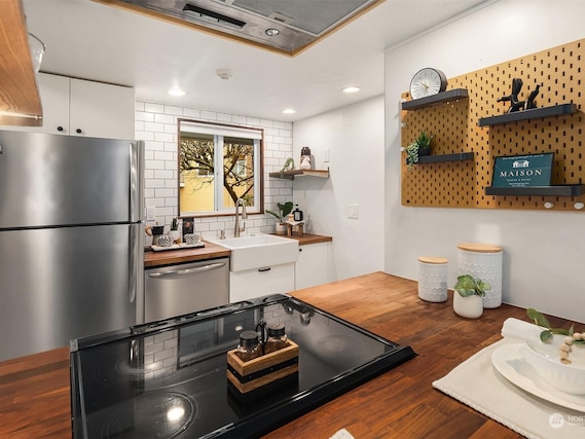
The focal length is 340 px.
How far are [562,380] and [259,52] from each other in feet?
6.41

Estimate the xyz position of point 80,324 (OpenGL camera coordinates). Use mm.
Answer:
(-1233, -611, -2003)

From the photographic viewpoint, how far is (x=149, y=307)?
7.89ft

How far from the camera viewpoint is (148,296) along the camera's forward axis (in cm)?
239

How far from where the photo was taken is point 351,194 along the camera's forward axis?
313 cm

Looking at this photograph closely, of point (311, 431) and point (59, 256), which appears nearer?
point (311, 431)

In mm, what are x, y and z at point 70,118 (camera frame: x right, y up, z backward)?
(-1521, 691, -2357)

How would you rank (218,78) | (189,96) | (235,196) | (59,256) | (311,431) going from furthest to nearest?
(235,196), (189,96), (218,78), (59,256), (311,431)

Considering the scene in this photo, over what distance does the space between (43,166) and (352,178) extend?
2.27 metres

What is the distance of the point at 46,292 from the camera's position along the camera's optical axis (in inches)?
74.9

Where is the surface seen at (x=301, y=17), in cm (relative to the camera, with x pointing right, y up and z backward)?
(4, 83, -140)

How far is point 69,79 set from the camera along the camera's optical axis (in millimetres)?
2349

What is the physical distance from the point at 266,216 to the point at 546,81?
2836 millimetres

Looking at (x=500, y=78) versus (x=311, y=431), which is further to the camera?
(x=500, y=78)

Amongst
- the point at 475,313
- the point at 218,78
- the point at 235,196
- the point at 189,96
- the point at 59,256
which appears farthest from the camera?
the point at 235,196

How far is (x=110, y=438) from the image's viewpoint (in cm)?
63

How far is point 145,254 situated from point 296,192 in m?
1.81

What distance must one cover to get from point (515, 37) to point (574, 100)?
1.19ft

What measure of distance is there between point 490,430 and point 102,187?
2.14m

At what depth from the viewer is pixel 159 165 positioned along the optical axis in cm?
308

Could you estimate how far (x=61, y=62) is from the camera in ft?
6.90

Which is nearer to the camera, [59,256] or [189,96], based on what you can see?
[59,256]

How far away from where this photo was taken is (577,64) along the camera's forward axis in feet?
3.85
